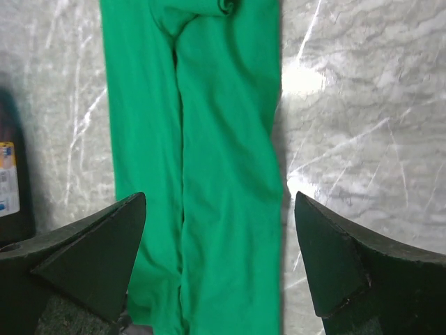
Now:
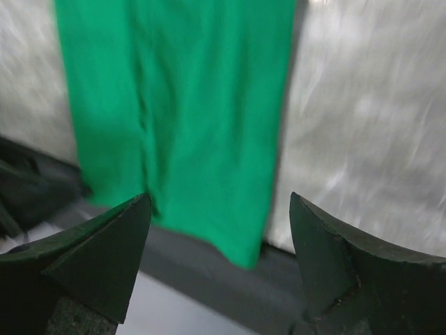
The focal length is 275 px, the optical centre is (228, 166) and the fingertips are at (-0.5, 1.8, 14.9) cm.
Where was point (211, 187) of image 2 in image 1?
[233, 320]
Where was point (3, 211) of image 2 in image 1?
out of view
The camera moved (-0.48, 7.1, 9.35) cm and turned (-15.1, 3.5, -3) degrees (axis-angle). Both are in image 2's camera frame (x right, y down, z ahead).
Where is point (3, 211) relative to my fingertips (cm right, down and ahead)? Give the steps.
Match in image 1: out of view, so can't triangulate
Depth by eye ≈ 26.0 cm
Right of the camera ≈ -21.6 cm
Down from the camera ≈ 4.4 cm
From the fingertips = (right, down, depth) − fingertips = (-21.6, 4.4, 26.0) − (-0.5, 1.8, 14.9) = (-21.1, 2.6, 11.1) cm
Between the fingers? no
